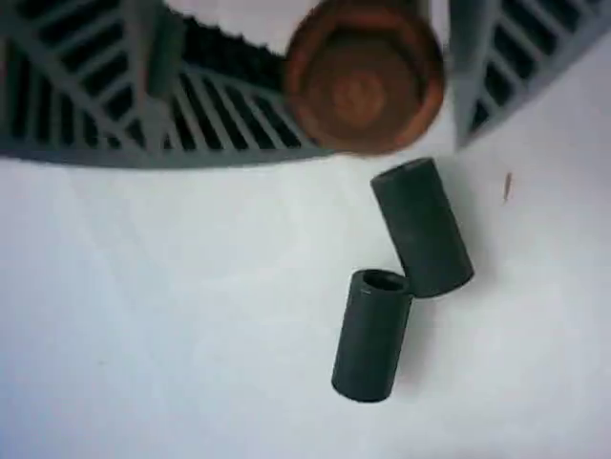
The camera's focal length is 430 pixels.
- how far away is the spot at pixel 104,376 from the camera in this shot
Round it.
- 22 centimeters
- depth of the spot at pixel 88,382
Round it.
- 22 centimeters
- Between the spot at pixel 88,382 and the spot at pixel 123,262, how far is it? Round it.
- 7 centimeters
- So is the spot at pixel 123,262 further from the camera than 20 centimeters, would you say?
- yep
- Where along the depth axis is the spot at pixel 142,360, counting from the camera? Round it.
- 23 centimeters
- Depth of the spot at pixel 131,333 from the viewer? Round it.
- 23 centimeters
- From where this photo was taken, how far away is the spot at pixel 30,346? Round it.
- 22 centimeters
